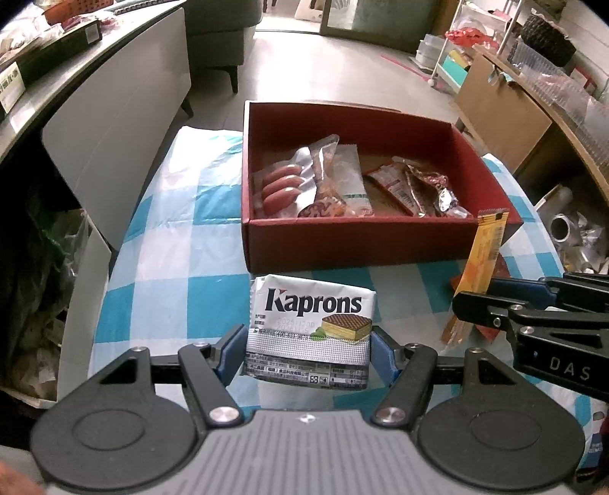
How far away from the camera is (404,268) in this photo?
0.871ft

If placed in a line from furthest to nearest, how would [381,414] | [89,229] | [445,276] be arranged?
[89,229]
[445,276]
[381,414]

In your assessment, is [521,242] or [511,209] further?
[521,242]

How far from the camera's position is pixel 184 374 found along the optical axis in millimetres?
79

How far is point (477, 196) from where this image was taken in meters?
0.296

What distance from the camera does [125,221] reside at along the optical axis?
0.418 m

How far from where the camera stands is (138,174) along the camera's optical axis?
17.72 inches

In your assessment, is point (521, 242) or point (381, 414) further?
point (521, 242)

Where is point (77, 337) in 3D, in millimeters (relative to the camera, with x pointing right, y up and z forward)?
(-283, -90, 255)

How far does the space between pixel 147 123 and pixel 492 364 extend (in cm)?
61.5

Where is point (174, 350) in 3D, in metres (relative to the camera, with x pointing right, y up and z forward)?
(-0.105, -0.068, 0.200)

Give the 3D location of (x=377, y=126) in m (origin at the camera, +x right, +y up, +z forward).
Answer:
(0.087, 0.172, 0.315)

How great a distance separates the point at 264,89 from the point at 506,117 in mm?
811

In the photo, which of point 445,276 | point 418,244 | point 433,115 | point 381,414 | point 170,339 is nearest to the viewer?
point 381,414

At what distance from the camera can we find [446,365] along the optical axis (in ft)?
0.289

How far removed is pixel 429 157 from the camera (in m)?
0.360

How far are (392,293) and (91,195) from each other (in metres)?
0.400

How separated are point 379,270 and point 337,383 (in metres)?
0.150

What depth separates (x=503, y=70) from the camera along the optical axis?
514 millimetres

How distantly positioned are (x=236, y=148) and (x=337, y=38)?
1.634 metres

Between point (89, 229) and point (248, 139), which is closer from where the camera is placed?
point (248, 139)

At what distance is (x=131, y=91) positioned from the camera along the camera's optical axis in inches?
13.77

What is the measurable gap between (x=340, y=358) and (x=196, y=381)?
0.076 m
